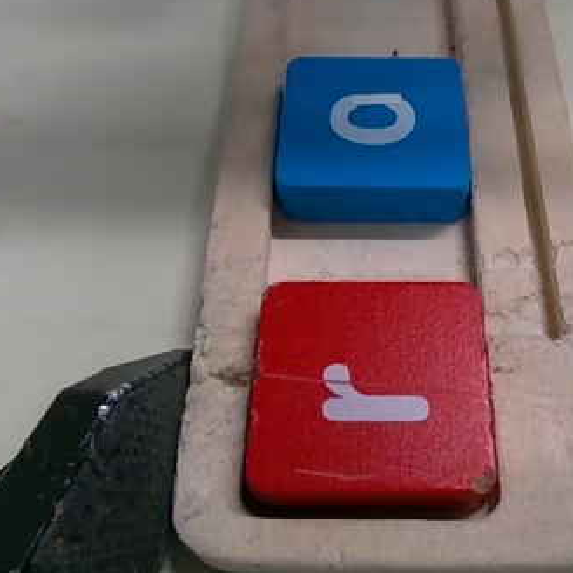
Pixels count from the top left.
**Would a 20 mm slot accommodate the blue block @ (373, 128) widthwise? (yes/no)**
No.

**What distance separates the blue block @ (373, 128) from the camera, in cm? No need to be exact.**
12

